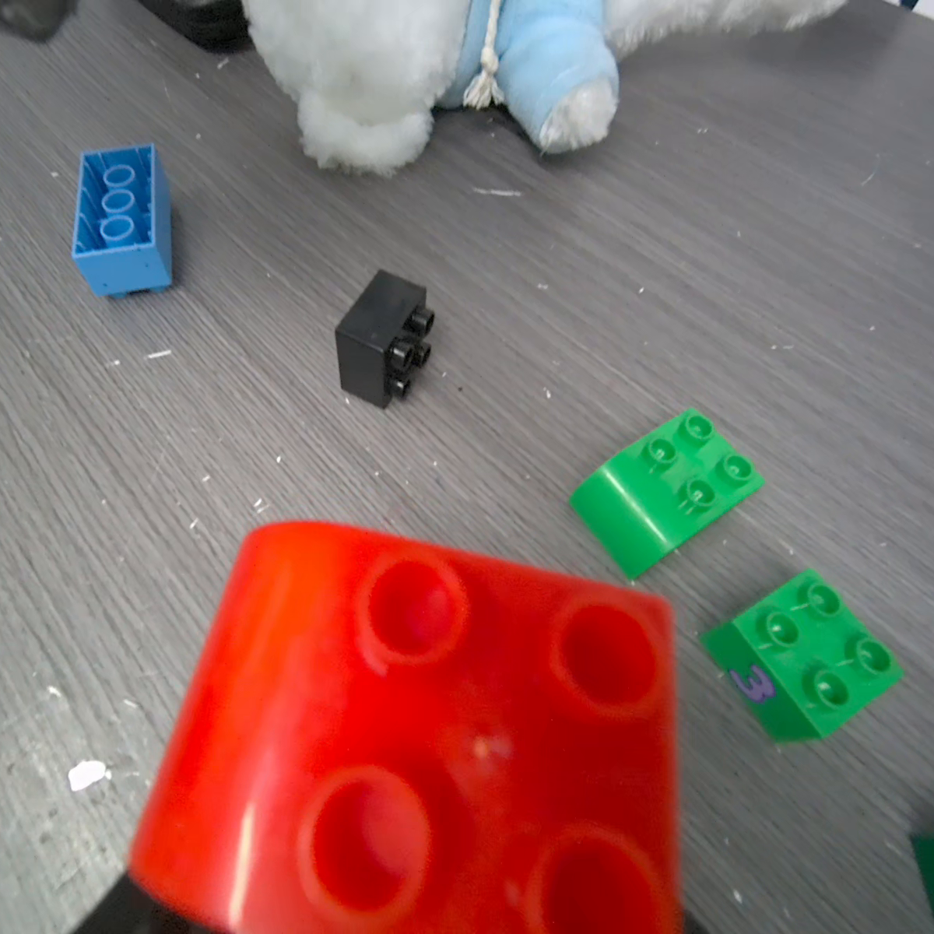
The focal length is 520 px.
Compute the real length of the green square brick at 681,478. No need to be exact. Don't use digits. Fifty millimetres
I want to know how far the blue eight-stud lego brick at 121,238 is from the camera. No need to be exact. Don't use digits. Two hundred ten millimetres
depth from camera for the green square brick at 681,478
No need to be exact. Don't use digits. One hundred sixty-one millimetres
